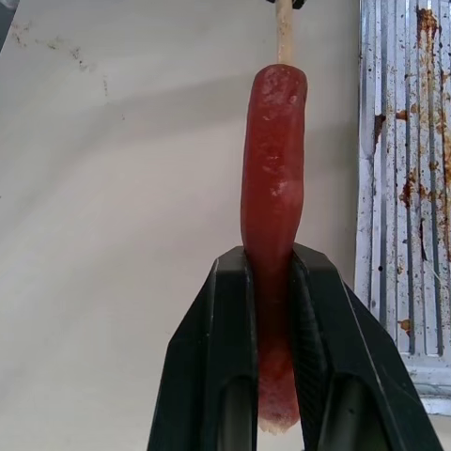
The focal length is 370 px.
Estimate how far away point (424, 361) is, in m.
0.160
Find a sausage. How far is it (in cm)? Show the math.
Location: (274, 146)
Edge pixels: (266, 429), (276, 65)
Size in the image = √((276 - 266)² + (429 - 65)²) = 364 px
True size ≈ 9.4 cm
Distance = focal length × true size / size in the image = 370 × 9.4 / 364 = 9.6 cm
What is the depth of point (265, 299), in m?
0.086
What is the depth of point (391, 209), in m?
0.174
